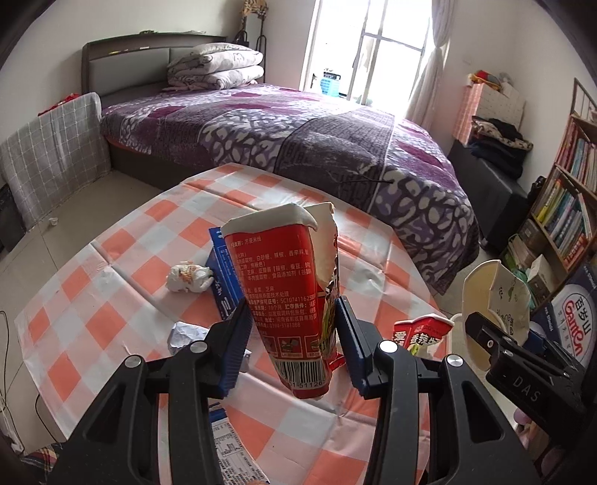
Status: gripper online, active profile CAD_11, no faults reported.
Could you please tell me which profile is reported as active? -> The active profile is CAD_11.
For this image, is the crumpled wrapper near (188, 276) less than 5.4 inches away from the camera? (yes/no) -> no
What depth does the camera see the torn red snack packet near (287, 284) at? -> Depth: 3.7 inches.
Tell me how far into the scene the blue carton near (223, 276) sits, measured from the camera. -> Looks like 11.0 inches.
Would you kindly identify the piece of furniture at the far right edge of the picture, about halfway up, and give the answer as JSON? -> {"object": "bookshelf"}
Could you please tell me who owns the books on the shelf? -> I'm sorry, but the photo doesn't show who owns the books.
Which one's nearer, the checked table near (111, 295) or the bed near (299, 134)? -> The closer one is the checked table.
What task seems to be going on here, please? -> Clearing litter off a table
